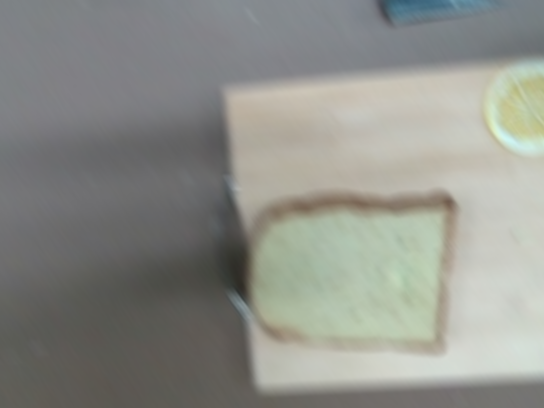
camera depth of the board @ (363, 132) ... 42.6 centimetres
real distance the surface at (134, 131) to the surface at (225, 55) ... 8.6 centimetres
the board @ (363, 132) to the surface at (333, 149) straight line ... 2.3 centimetres
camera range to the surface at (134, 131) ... 43.7 centimetres
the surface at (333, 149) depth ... 42.9 centimetres
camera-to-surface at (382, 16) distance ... 41.3 centimetres
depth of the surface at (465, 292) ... 45.6 centimetres
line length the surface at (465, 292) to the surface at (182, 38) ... 27.9 centimetres
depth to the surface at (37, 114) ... 43.5 centimetres
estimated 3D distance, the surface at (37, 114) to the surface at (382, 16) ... 25.4 centimetres
